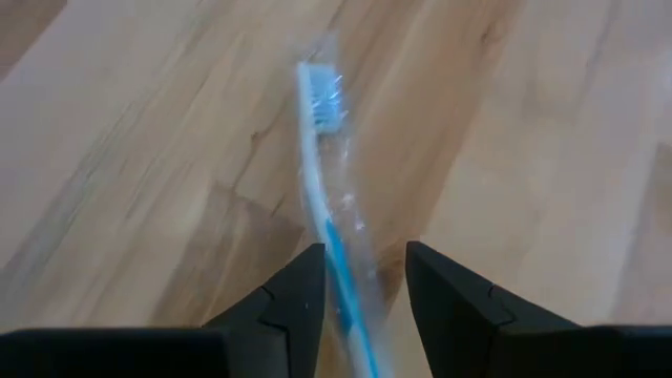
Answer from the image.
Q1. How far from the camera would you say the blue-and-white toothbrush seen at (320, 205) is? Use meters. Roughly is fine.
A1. 0.14 meters.

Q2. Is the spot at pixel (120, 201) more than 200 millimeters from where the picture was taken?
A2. No.

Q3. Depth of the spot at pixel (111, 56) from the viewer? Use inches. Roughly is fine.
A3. 5 inches.

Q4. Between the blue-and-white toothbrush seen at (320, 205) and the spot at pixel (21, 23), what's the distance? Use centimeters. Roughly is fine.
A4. 14 centimeters.

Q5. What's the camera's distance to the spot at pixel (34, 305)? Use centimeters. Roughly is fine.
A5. 12 centimeters.

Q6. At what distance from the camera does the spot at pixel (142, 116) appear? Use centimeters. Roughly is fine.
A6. 13 centimeters.

